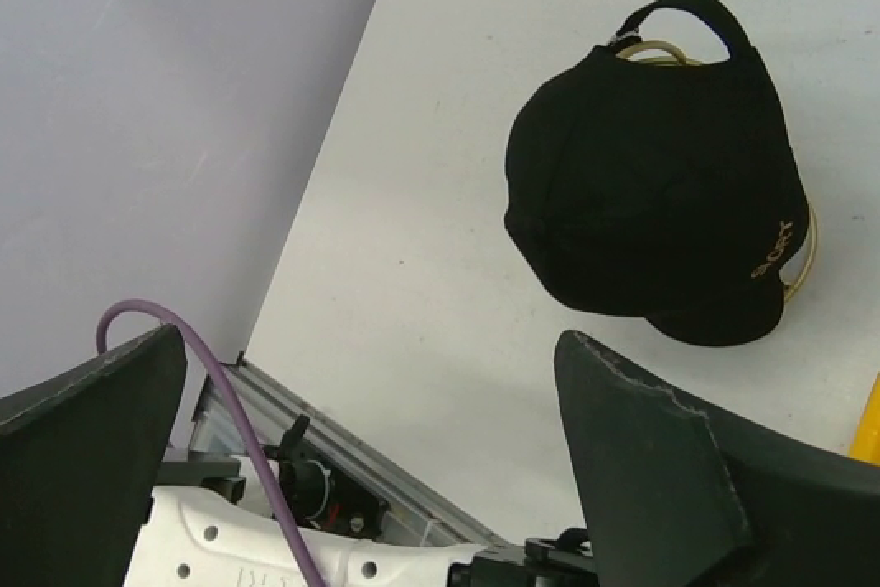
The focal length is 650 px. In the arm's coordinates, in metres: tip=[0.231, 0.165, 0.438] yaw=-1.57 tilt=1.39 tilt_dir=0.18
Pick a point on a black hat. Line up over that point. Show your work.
Black hat: pixel (661, 208)
Spot straight below the gripper: (824, 485)
Error right in the picture ≈ 0.000 m
Error up in the picture ≈ 0.122 m
Picture right, in the arm's axes = (cos(yaw), sin(yaw)) = (cos(-1.57), sin(-1.57)) = (0.001, -1.000)
Picture up, in the arm's axes = (-sin(yaw), cos(yaw)) = (1.000, 0.001)
Move = error right × picture right + error up × picture up = 0.000 × (0.001, -1.000) + 0.122 × (1.000, 0.001) = (0.122, 0.000) m
Target = tip + move = (0.231, 0.165) + (0.122, 0.000) = (0.353, 0.165) m
Distance to move = √(0.122² + 0.000²) = 0.122 m
Already lined up (within 0.02 m)? 0.122 ≥ 0.02, so no
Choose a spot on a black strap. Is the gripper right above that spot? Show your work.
Black strap: pixel (704, 7)
Spot straight below the gripper: (824, 485)
Error right in the picture ≈ 0.045 m (as if seen from straight overhead; perspective puts the point's pixel left of the landing spot)
Error up in the picture ≈ 0.222 m
Picture right, in the arm's axes = (cos(yaw), sin(yaw)) = (cos(-1.57), sin(-1.57)) = (0.001, -1.000)
Picture up, in the arm's axes = (-sin(yaw), cos(yaw)) = (1.000, 0.001)
Move = error right × picture right + error up × picture up = 0.045 × (0.001, -1.000) + 0.222 × (1.000, 0.001) = (0.222, -0.045) m
Target = tip + move = (0.231, 0.165) + (0.222, -0.045) = (0.453, 0.120) m
Distance to move = √(0.222² + (-0.045)²) = 0.227 m
Lined up (within 0.02 m)? 0.227 ≥ 0.02, so no
